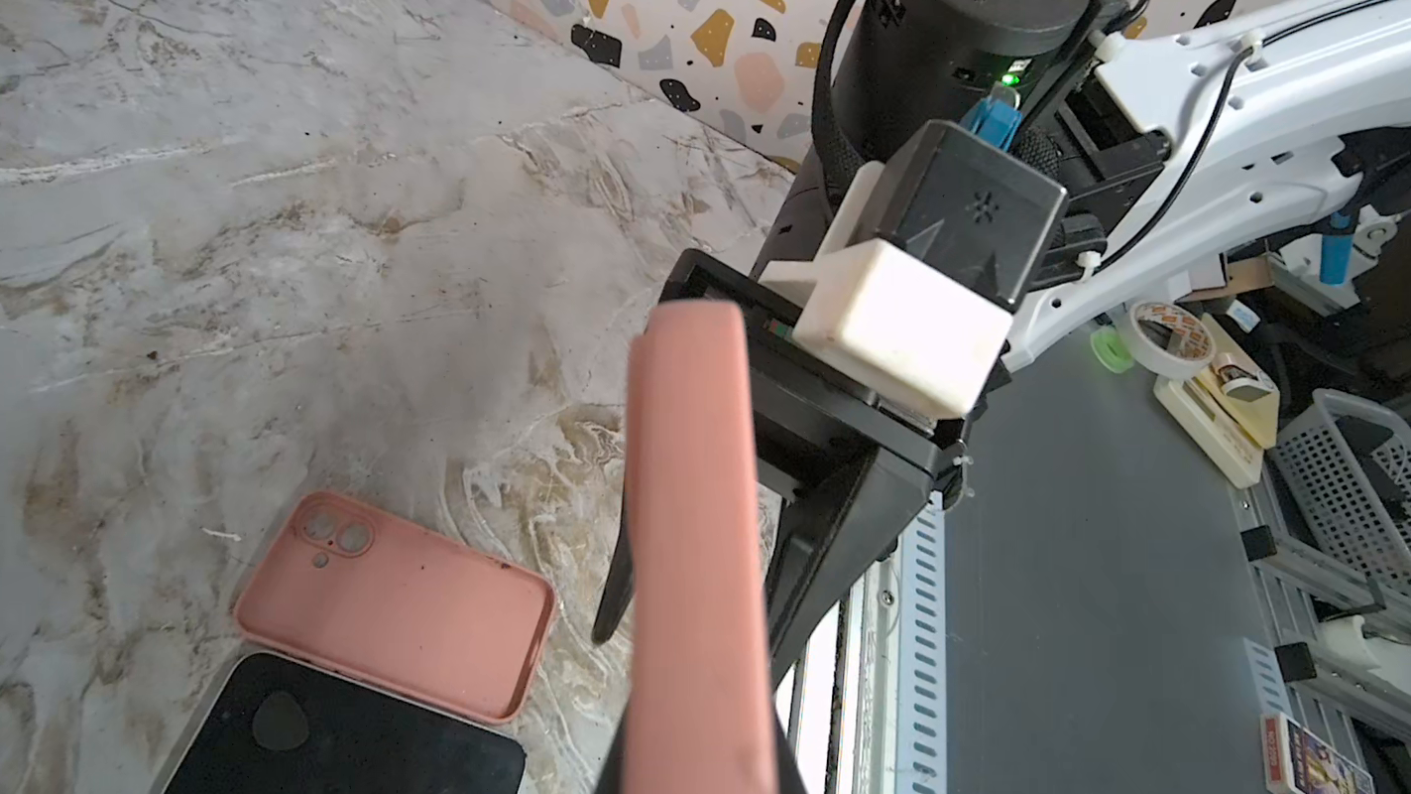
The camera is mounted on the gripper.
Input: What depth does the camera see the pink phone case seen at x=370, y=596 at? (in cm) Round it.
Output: 36 centimetres
